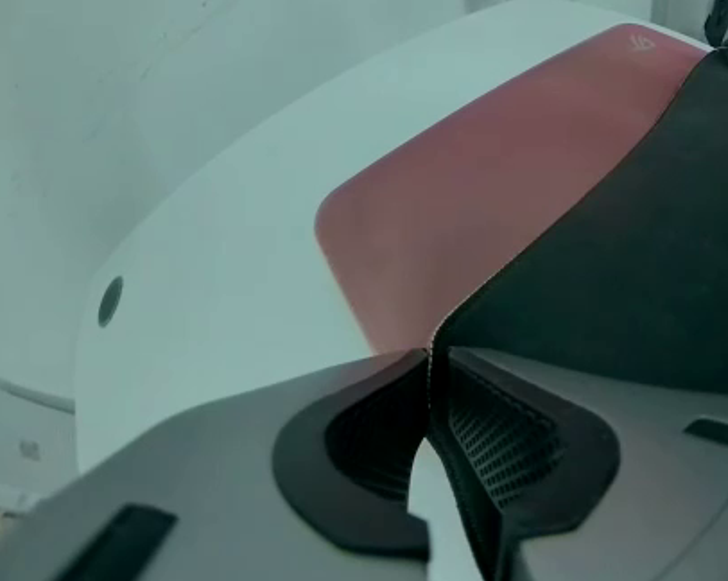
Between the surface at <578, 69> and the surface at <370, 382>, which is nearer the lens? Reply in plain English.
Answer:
Between the surface at <370, 382> and the surface at <578, 69>, the one more in the foreground is the surface at <370, 382>.
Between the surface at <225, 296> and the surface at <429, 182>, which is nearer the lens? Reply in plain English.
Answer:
Between the surface at <429, 182> and the surface at <225, 296>, the one more in the foreground is the surface at <429, 182>.
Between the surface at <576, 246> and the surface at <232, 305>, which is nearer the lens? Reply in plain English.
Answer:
Between the surface at <232, 305> and the surface at <576, 246>, the one more in the foreground is the surface at <576, 246>.
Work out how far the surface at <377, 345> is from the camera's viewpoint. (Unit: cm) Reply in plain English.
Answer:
Seen from the camera, the surface at <377, 345> lies at a depth of 13.7 centimeters.
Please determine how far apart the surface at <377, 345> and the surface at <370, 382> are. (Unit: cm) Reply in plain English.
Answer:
The surface at <377, 345> and the surface at <370, 382> are 4.6 centimeters apart.
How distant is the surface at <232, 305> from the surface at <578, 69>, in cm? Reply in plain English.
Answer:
The vector from the surface at <578, 69> to the surface at <232, 305> has a length of 34.4 centimeters.
